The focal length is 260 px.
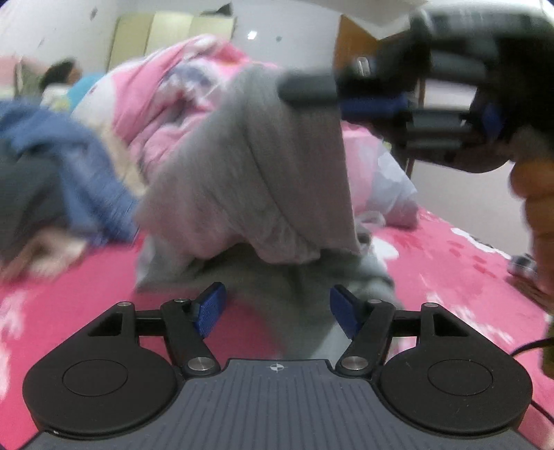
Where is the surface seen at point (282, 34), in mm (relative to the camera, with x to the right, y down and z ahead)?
(43, -1934, 2078)

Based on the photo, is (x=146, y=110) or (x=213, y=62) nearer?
(x=146, y=110)

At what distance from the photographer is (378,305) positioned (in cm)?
9.6

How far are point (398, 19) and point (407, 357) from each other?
10.607ft

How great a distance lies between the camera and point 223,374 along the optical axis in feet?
0.194

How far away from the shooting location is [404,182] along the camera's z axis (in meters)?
0.625

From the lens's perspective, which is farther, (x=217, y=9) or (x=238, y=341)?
(x=217, y=9)

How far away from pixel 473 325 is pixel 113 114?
33.08 inches

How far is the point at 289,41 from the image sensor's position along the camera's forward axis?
211.2 centimetres

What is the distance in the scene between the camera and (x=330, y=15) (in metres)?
2.026

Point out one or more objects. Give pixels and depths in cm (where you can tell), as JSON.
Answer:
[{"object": "grey knit sweater", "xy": [249, 173]}, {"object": "bunched pink quilt", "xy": [180, 104], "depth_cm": 66.1}, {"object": "pink flowered bed sheet", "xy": [450, 263], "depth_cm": 47.3}]

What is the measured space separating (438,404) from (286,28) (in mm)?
2875

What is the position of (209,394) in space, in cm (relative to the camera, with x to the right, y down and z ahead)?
(-1.6, 4.0, 5.1)

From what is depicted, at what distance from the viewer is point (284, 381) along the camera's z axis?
0.057 metres

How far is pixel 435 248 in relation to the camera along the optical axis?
555mm

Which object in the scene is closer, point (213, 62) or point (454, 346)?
point (454, 346)

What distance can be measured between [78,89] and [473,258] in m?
1.163

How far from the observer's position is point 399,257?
0.479 meters
